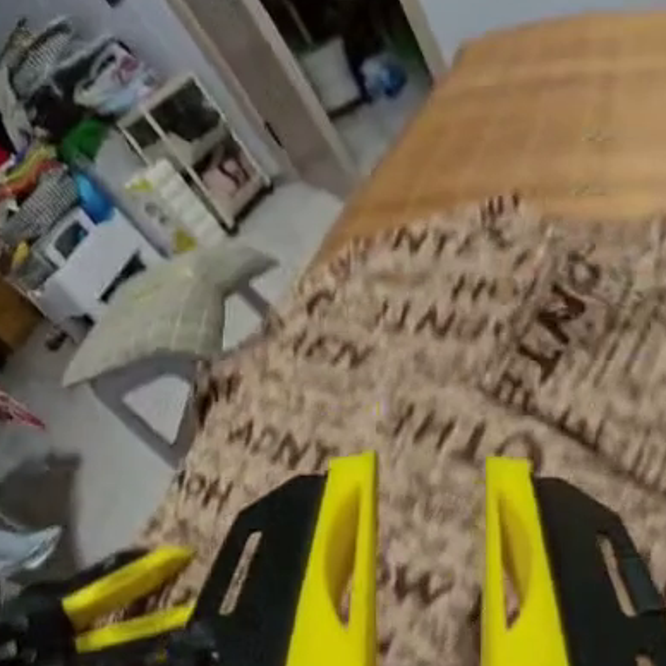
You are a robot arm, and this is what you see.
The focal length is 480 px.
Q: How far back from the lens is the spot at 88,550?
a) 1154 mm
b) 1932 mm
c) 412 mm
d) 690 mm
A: b) 1932 mm
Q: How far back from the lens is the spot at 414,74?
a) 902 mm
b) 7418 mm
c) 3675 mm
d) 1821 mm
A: c) 3675 mm
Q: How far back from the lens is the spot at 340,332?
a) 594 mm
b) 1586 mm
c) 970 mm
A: a) 594 mm
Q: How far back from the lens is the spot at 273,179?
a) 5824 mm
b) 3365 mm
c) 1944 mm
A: b) 3365 mm
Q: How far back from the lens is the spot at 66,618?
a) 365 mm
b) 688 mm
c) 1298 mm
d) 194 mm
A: a) 365 mm
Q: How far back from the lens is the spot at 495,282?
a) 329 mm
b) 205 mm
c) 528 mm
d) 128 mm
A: c) 528 mm
